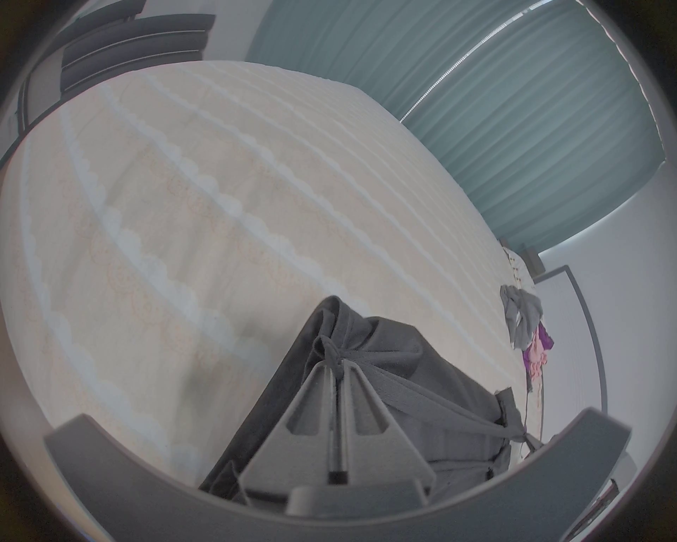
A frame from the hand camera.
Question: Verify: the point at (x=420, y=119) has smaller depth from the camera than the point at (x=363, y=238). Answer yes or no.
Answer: no

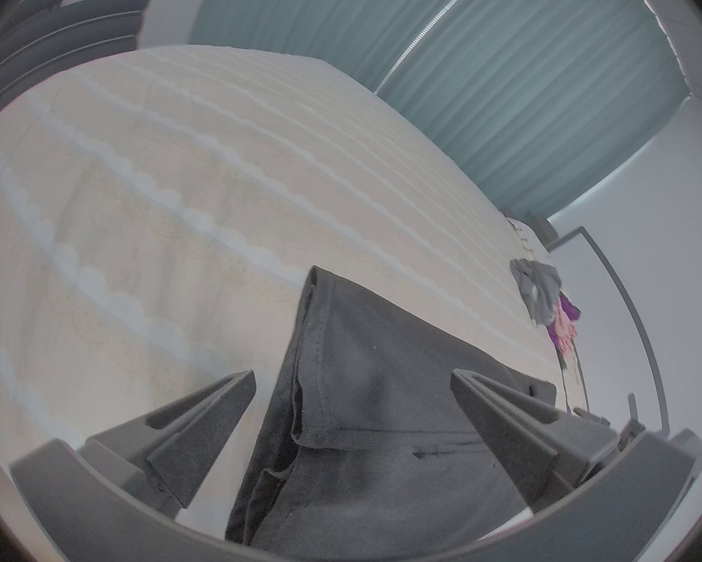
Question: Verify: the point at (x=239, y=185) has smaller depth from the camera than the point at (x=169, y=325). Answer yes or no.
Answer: no

